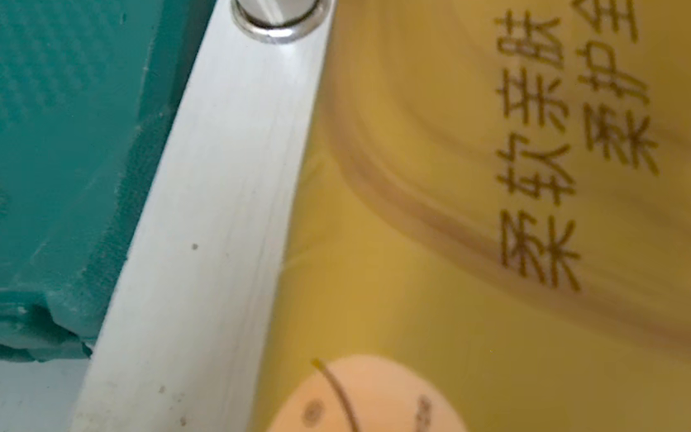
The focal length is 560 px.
(1) Let me know the depth of the spot at pixel x=664, y=26. Answer in inches. Reply in plain English.
Solution: Looking through the camera, the spot at pixel x=664, y=26 is about 3.1 inches away.
(2) Let me know the depth of the spot at pixel x=34, y=396. Answer in inches. Reply in plain English.
Solution: Looking through the camera, the spot at pixel x=34, y=396 is about 9.1 inches away.
(3) Let me know the depth of the spot at pixel x=225, y=35. Answer in inches. Reply in plain English.
Solution: Looking through the camera, the spot at pixel x=225, y=35 is about 7.8 inches away.
(4) Let me know the depth of the spot at pixel x=544, y=213. Answer in inches. Reply in plain English.
Solution: Looking through the camera, the spot at pixel x=544, y=213 is about 2.7 inches away.
(5) Let me know the depth of the spot at pixel x=297, y=78. Answer in inches. Reply in plain English.
Solution: Looking through the camera, the spot at pixel x=297, y=78 is about 7.3 inches away.
(6) Let me know the depth of the spot at pixel x=225, y=225. Answer in inches. Reply in plain English.
Solution: Looking through the camera, the spot at pixel x=225, y=225 is about 6.7 inches away.
(7) I want to know how far the spot at pixel x=321, y=38 is from the camera. Answer in inches. Reply in plain English.
Solution: From the viewpoint of this photo, the spot at pixel x=321, y=38 is 7.5 inches away.
(8) For the log: distance between the spot at pixel x=225, y=225 and the spot at pixel x=297, y=78 in inches? Reply in plain English.
Solution: The distance separating the spot at pixel x=225, y=225 and the spot at pixel x=297, y=78 is roughly 1.9 inches.
